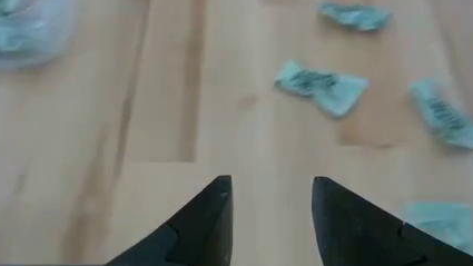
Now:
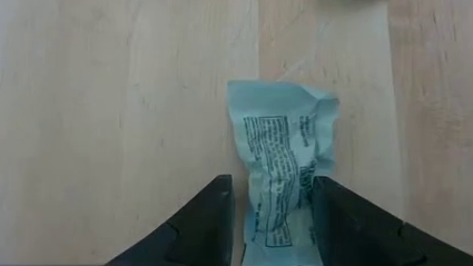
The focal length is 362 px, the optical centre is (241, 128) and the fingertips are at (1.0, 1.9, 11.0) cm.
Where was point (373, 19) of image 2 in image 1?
out of view
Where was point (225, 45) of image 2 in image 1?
[394, 180]
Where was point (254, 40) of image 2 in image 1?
[409, 177]
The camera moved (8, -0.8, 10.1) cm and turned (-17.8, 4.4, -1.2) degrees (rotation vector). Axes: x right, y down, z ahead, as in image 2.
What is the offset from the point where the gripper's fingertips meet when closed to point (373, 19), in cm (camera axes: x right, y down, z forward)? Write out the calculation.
Match in image 1: out of view, so can't triangulate
Estimated depth ≈ 12.6 cm
Right of the camera = (x − centre x) × depth / focal length = (373 − 241) × 12.6 / 362 = 4.6 cm
Down from the camera = (y − centre y) × depth / focal length = (19 − 128) × 12.6 / 362 = -3.8 cm
Offset = (right, down, depth) − fingertips = (4.6, -3.8, 12.6) − (1.0, 1.9, 11.0) = (3.6, -5.7, 1.6) cm
Would the fingertips close on that exact spot? no
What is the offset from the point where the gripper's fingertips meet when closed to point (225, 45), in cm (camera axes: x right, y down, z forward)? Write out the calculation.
Match in image 1: (394, 180)
Lens distortion: small
With the camera's turn undone = (394, 180) rotated by (17.8, -4.4, 1.2) degrees = (362, 70)
Parallax in x = 362 − 225 = 137 px
Pixels from centre = 362 − 241 = 121 px
Depth = (focal length × move right − pixels from centre × move ahead) / parallax = (362 × 8 − 121 × 10.1) / 137 = (2896 − 1222.1) / 137 = 1673.9 / 137 = 12.2 cm
Right of the camera = (x − centre x) × depth / focal length = (225 − 241) × 12.2 / 362 = -0.5 cm
Down from the camera = (y − centre y) × depth / focal length = (45 − 128) × 12.2 / 362 = -2.8 cm
Offset = (right, down, depth) − fingertips = (-0.5, -2.8, 12.2) − (1.0, 1.9, 11.0) = (-1.5, -4.7, 1.2) cm
Would the fingertips close on that exact spot? no
